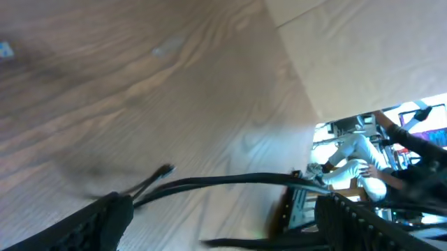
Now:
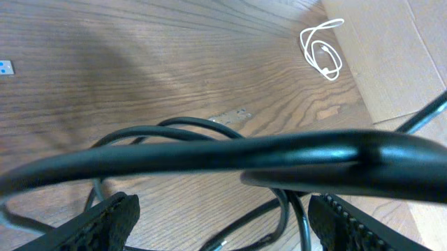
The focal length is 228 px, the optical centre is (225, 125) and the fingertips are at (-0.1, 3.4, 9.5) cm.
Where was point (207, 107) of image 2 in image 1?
[147, 39]
